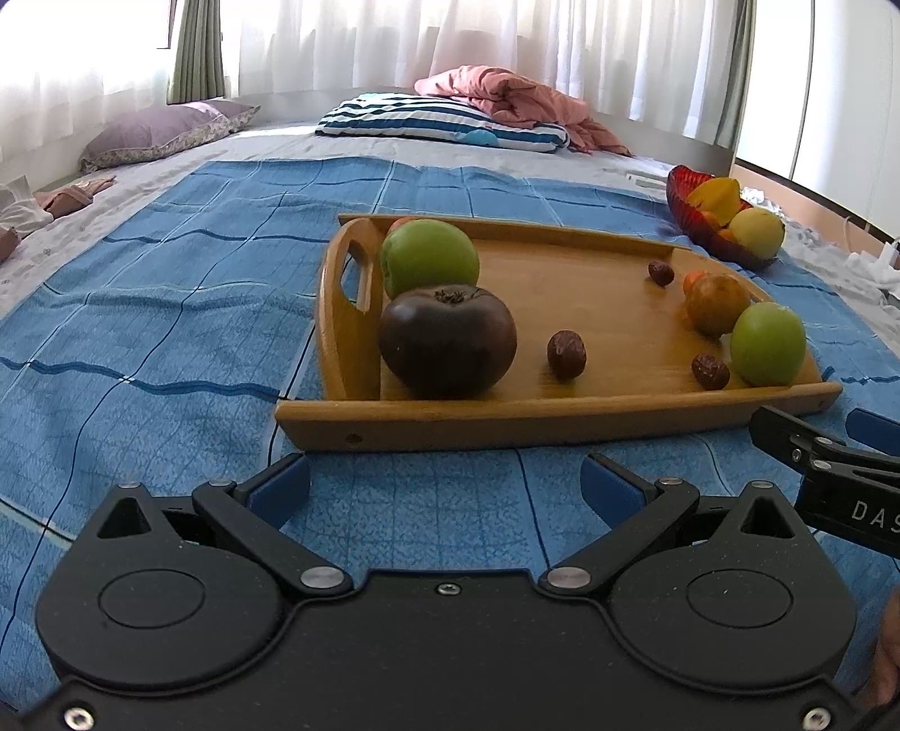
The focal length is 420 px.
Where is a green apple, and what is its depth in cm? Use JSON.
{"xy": [426, 252], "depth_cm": 22.7}
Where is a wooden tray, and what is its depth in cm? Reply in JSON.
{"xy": [585, 283], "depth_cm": 33.0}
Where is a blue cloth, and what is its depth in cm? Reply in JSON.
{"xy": [151, 359], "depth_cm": 21.1}
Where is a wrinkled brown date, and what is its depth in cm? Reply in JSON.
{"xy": [710, 371], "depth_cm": 22.0}
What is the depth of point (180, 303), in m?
0.254
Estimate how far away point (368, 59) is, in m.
1.316
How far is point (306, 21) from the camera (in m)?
1.189
